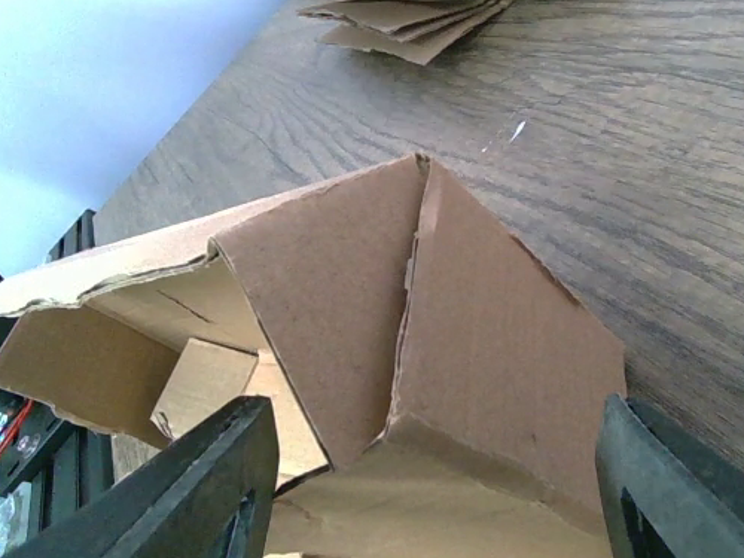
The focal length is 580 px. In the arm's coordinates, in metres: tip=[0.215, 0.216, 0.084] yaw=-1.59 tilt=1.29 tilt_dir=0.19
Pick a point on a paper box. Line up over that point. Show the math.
Paper box: at (445, 377)
Spot straight below the gripper: (436, 431)
Gap right in the picture ~ 0.006 m
Gap up in the picture ~ 0.006 m
Picture right, in the arm's axes = (cos(yaw), sin(yaw)) = (cos(-1.59), sin(-1.59)) = (-0.019, -1.000)
Picture up, in the arm's axes = (-sin(yaw), cos(yaw)) = (1.000, -0.019)
Move = gap right * picture right + gap up * picture up = 0.006 * (-0.019, -1.000) + 0.006 * (1.000, -0.019) = (0.006, -0.006) m
Target = tip + move = (0.215, 0.216) + (0.006, -0.006) = (0.221, 0.210) m
Length of the move = sqrt(0.006**2 + (-0.006)**2) = 0.008 m
Lined up to begin with (within 0.02 m)? 0.008 < 0.02, so yes
